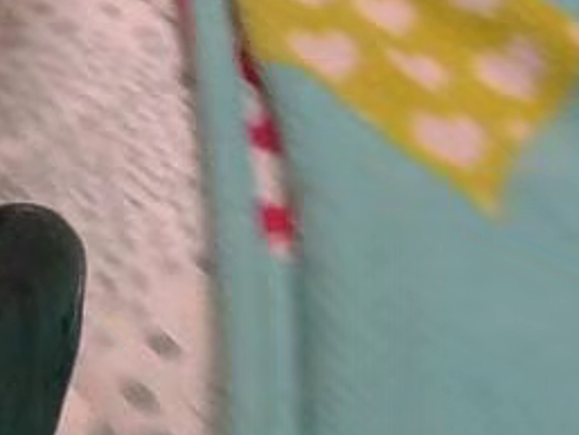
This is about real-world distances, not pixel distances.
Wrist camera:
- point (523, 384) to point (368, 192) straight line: 2.4 inches
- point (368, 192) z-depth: 9.0 inches
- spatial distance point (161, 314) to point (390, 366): 2.0 inches
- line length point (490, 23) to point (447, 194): 3.0 inches
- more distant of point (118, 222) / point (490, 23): point (490, 23)
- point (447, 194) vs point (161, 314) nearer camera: point (161, 314)
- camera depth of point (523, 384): 7.8 inches
